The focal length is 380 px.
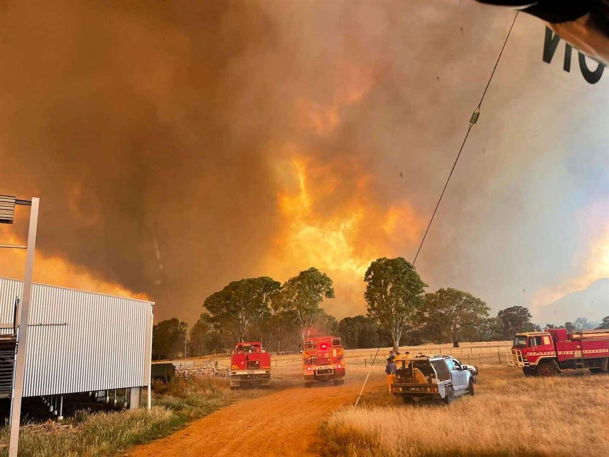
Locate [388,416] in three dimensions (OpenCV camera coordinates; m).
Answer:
(2.43, 5.47, 11.17)

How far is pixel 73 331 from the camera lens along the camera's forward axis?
51.8 ft

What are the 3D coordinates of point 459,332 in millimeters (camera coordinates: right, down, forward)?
(15374, 10298, 38094)

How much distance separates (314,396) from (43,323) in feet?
40.5

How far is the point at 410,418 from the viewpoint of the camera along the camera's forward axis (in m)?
10.9

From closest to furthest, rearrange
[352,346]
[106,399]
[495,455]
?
[495,455], [106,399], [352,346]

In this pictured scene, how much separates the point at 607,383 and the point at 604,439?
26.0ft

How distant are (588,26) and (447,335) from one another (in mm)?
40339

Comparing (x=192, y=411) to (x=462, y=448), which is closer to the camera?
(x=462, y=448)

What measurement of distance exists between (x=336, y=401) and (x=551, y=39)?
55.7ft

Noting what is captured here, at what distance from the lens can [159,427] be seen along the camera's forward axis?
532 inches

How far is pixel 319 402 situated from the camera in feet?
56.3

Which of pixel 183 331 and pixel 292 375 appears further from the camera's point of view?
pixel 183 331

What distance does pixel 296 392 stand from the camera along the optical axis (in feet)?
68.6

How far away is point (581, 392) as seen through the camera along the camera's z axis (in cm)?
1341

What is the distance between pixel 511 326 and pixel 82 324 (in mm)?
35700

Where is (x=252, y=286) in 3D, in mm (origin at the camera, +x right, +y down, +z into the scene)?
(-6324, 6989, 46500)

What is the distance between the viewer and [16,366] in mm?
8070

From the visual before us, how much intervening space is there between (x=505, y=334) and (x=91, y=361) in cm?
3615

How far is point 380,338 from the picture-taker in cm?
4150

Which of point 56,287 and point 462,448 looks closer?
point 462,448

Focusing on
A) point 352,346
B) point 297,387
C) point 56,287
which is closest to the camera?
point 56,287

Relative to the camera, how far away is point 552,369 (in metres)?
18.0
